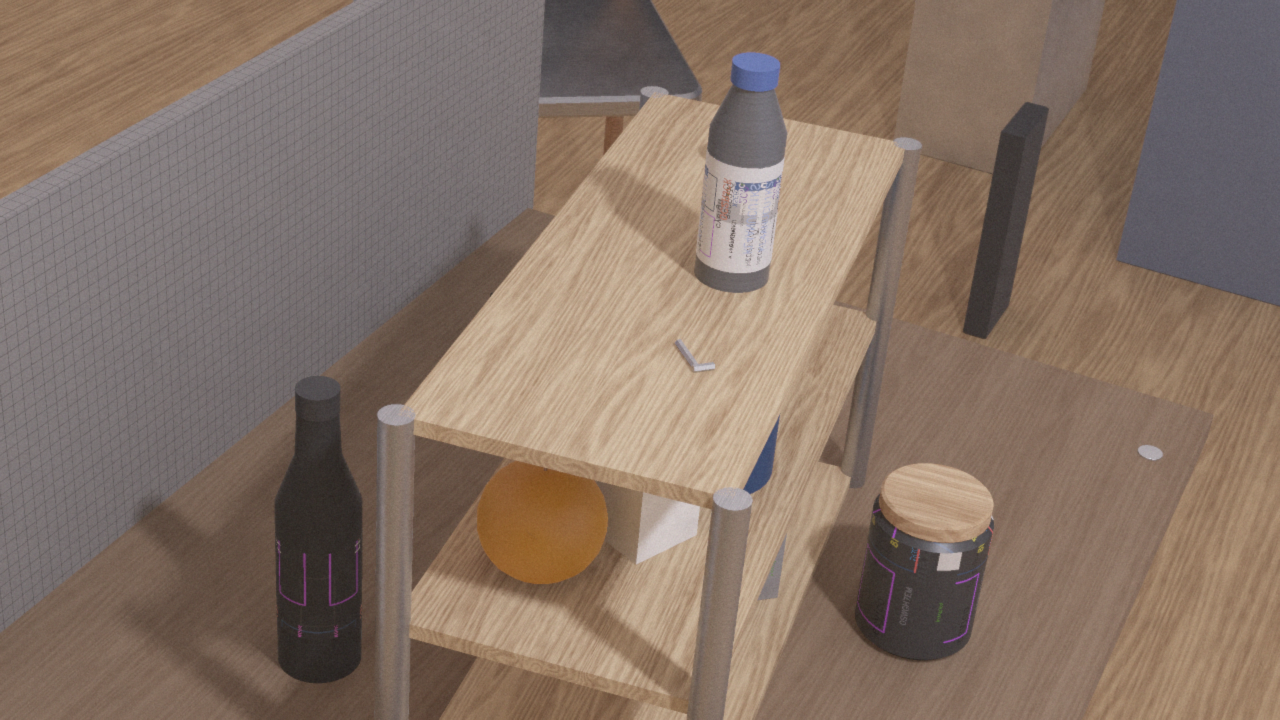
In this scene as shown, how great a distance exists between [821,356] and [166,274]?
1.642ft

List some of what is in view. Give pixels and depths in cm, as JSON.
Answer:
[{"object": "jar", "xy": [924, 561], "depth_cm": 143.7}]

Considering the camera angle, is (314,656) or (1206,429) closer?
(314,656)

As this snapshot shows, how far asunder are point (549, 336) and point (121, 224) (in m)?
0.375

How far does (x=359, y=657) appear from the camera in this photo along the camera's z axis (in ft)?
4.712

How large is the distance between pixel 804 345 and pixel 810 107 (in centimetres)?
258.6

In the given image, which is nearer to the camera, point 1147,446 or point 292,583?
point 292,583

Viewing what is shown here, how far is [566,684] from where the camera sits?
4.664ft

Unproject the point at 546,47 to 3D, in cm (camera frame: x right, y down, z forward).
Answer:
(-13.0, -43.5, 277.3)

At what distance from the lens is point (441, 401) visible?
116.7cm

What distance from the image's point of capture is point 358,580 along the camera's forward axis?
4.578 feet

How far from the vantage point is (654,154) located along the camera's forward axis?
1469mm

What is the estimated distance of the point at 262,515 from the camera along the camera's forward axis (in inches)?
62.18

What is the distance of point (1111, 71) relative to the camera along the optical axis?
4052mm

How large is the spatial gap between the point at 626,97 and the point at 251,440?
111.8 cm

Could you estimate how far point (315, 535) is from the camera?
4.425 ft

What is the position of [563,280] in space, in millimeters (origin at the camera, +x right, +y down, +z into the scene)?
(-50, -52, 1300)

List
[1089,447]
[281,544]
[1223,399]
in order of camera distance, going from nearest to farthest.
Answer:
1. [281,544]
2. [1089,447]
3. [1223,399]
